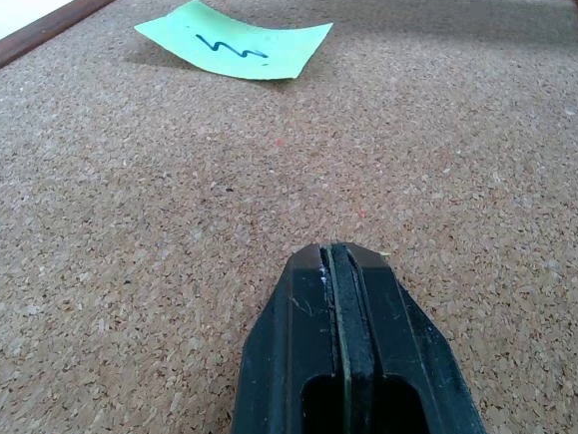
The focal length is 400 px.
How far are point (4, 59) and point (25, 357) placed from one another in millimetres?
160

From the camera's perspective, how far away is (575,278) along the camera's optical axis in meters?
0.106

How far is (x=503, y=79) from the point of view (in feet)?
0.584

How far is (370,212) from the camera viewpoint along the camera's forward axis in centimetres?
12.3

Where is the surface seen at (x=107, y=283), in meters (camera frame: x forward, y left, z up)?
(0.106, 0.049, -0.018)

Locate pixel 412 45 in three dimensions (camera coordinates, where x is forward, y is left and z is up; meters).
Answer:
(0.200, -0.063, 0.087)

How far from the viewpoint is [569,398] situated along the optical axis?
0.085m

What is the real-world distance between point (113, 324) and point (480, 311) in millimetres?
94

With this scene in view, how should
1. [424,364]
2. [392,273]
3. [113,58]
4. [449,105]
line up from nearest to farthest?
[424,364] → [392,273] → [449,105] → [113,58]

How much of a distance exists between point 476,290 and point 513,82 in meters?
0.120

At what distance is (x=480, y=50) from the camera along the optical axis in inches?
7.75

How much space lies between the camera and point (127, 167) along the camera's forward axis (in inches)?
5.40

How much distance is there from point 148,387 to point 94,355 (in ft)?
0.054

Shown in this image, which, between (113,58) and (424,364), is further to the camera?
(113,58)

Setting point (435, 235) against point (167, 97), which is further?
point (167, 97)

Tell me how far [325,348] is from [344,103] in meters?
0.123

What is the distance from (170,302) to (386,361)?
62 millimetres

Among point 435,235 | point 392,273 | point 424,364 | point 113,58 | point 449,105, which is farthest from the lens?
point 113,58

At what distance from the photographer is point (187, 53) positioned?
188 mm

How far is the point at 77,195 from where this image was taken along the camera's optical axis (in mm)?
128

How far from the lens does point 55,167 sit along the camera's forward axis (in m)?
0.137

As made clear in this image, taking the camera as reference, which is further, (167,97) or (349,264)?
(167,97)

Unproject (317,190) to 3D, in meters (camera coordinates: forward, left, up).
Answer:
(0.130, -0.010, 0.009)
